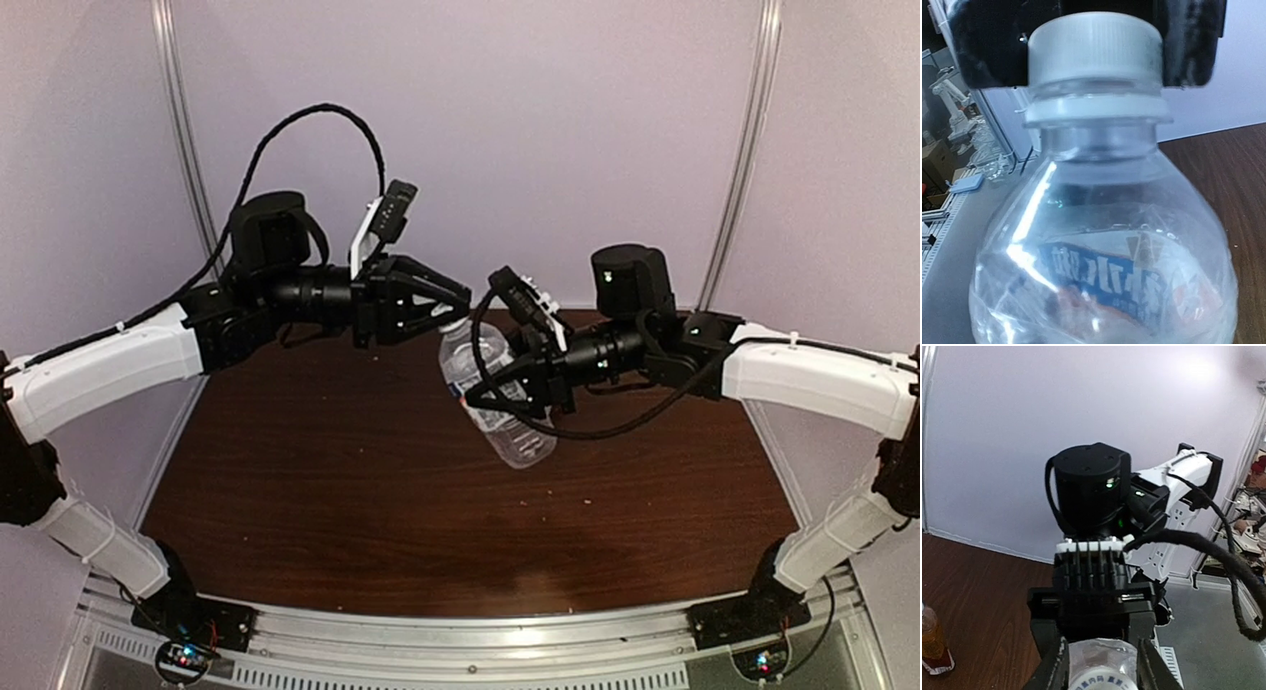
Q: Depth reading at the spot at pixel x=1257, y=90? In centimeters, please.
A: 57.9 cm
Q: Depth reading at the grey bench near x=945, y=258? In centimeters, please.
A: 56.0 cm
Q: Depth reading at the spot at pixel x=1198, y=138? In centimeters, please.
A: 62.4 cm
Q: Depth reading at the spot at pixel x=1263, y=222? In centimeters, please.
A: 37.1 cm
Q: Depth reading at the spot at pixel x=928, y=119? In centimeters, please.
A: 293.2 cm
Q: Depth reading at the spot at pixel x=961, y=121? In centimeters, please.
A: 120.6 cm
